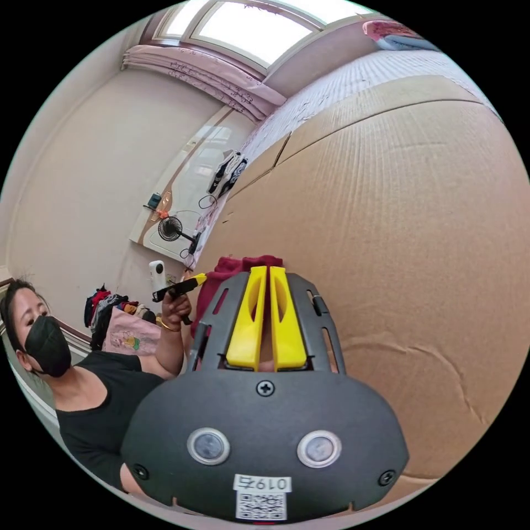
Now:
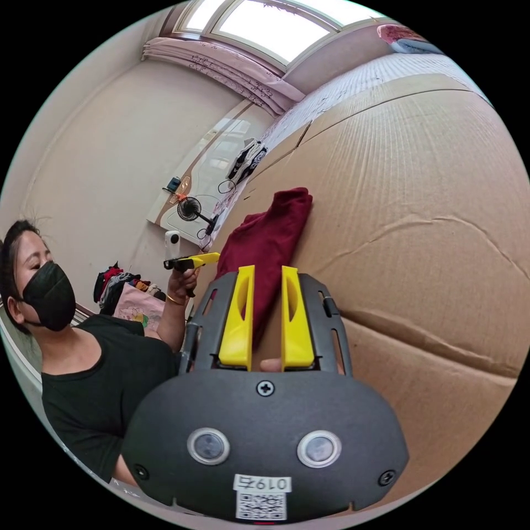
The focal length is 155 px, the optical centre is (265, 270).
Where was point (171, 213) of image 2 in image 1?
[153, 232]
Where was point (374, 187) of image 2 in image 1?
[356, 261]
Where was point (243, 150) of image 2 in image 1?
[222, 163]
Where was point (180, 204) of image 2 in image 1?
[162, 222]
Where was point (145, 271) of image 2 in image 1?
[132, 292]
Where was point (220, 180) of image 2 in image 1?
[201, 193]
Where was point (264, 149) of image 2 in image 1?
[244, 160]
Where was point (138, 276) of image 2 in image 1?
[126, 297]
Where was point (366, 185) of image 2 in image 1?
[347, 255]
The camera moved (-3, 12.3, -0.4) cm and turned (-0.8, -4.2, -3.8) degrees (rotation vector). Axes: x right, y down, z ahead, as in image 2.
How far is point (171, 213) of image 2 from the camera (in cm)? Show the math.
Same point in image 1: (153, 232)
Lens distortion: too large to triangulate
Depth ≈ 154.0 cm
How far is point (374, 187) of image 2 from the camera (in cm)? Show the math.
Same point in image 1: (356, 261)
Lens distortion: too large to triangulate
Depth ≈ 18.7 cm
